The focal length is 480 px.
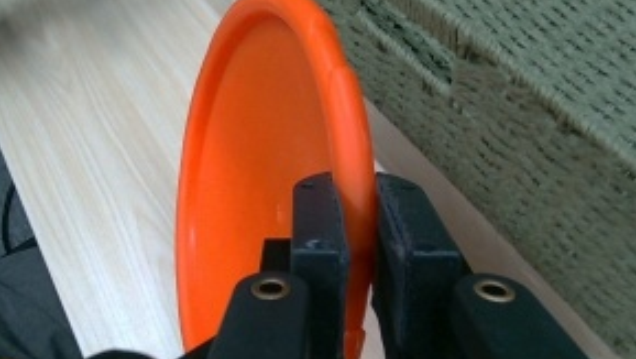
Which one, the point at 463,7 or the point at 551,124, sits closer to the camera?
the point at 551,124

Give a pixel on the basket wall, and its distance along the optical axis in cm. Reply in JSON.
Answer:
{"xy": [553, 100], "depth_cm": 18.9}

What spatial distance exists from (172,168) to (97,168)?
0.060 meters

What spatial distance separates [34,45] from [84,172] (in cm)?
16.0

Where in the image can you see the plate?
[265,166]

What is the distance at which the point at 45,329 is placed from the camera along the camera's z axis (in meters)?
0.393

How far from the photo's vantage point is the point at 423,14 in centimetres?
22.6

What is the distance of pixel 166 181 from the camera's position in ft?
1.107

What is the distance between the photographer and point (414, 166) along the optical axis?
31.7 centimetres

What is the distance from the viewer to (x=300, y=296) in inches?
2.69

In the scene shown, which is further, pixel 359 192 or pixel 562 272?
pixel 562 272

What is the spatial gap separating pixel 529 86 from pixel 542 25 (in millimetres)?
190

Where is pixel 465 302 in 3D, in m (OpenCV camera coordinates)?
(0.020, 0.017, 0.067)

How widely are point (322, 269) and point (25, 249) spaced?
47.9cm

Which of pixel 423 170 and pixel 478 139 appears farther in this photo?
pixel 423 170

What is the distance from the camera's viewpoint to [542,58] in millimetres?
339

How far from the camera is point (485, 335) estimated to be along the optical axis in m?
0.060

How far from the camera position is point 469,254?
28.5 centimetres

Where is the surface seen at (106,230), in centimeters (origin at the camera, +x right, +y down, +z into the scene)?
(-14.6, 3.5, 32.6)
